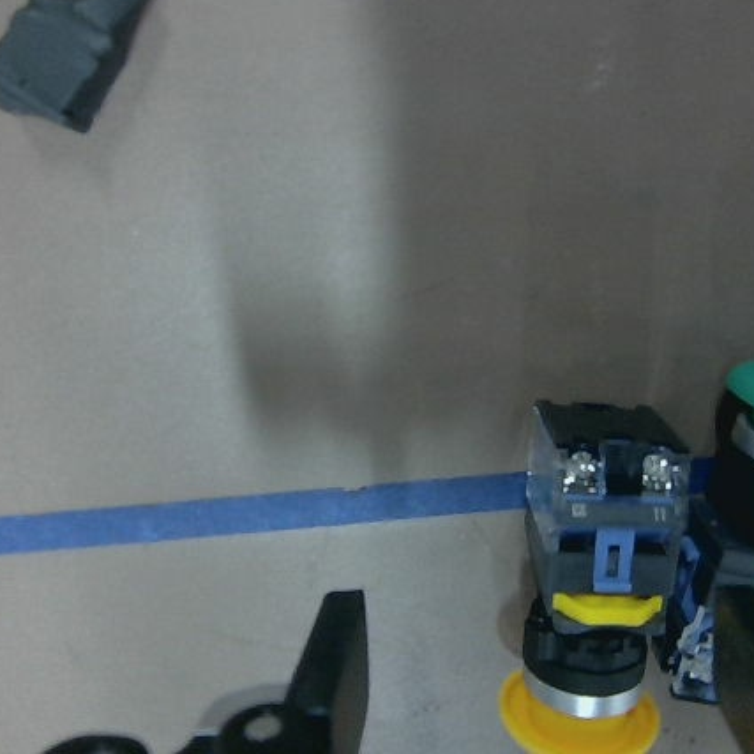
[INFO] TCP advance needed to reach the black switch at (73, 39): 1.8 cm
[INFO] planar gripper move to the black switch at (73, 39): left by 9.4 cm, up by 11.6 cm
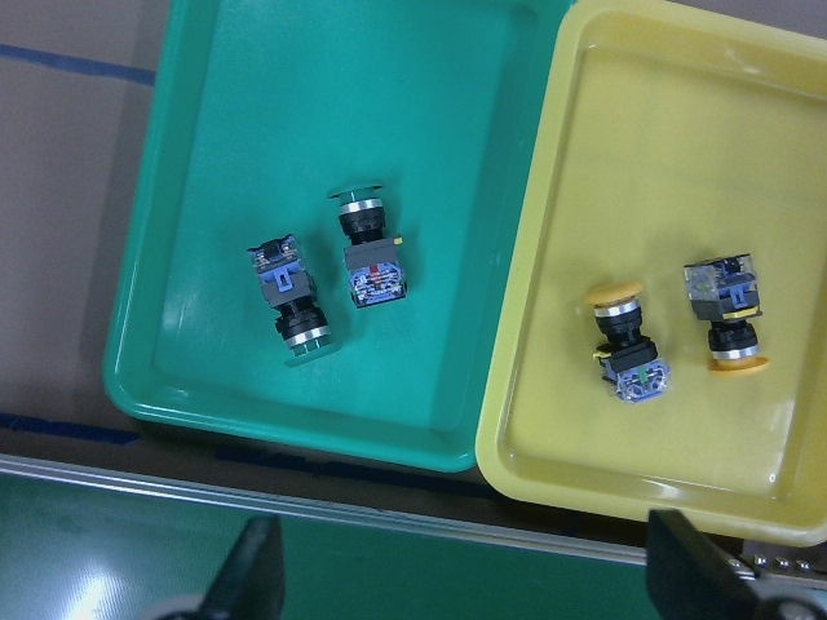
[INFO] TCP advance needed to reach the green buttons at (291, 297): 20.8 cm
[INFO] planar gripper move to the yellow buttons at (626, 349): right by 12.1 cm, up by 0.8 cm
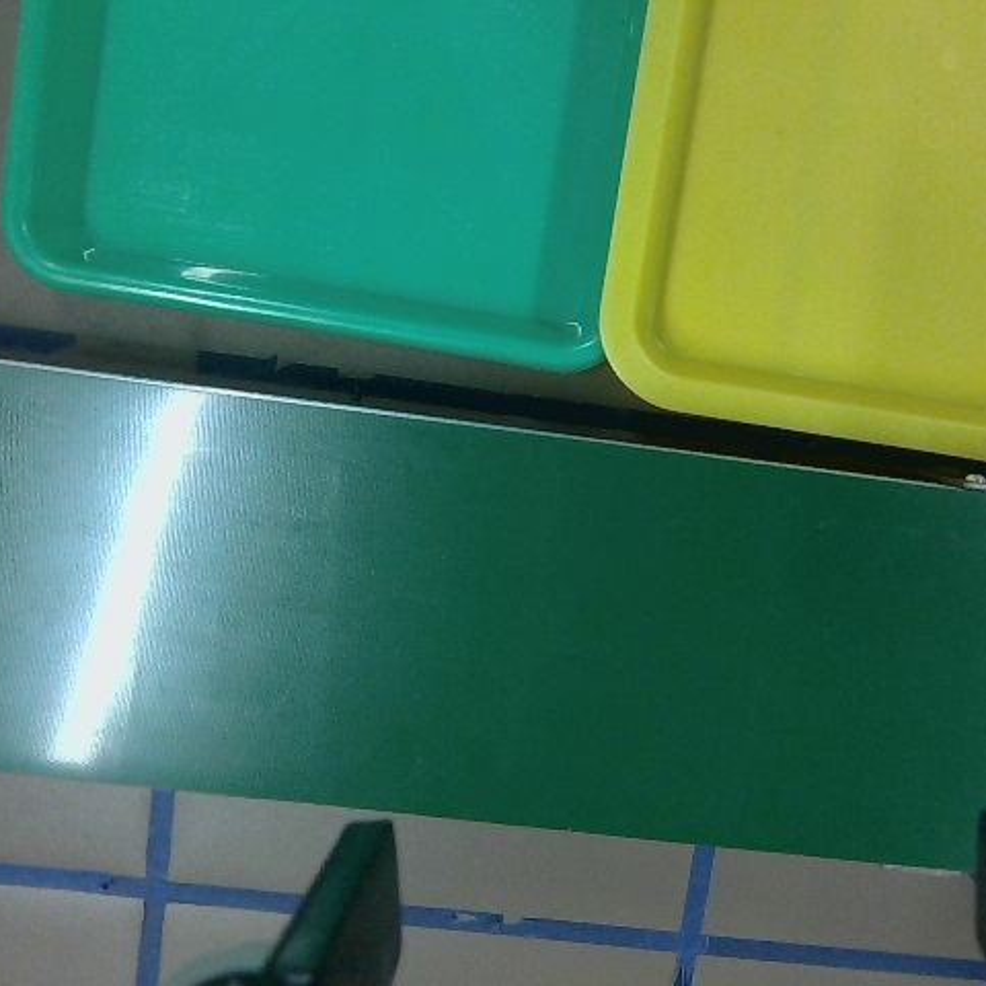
[INFO] TCP advance needed to reach the conveyor belt at (567, 617): 19.7 cm
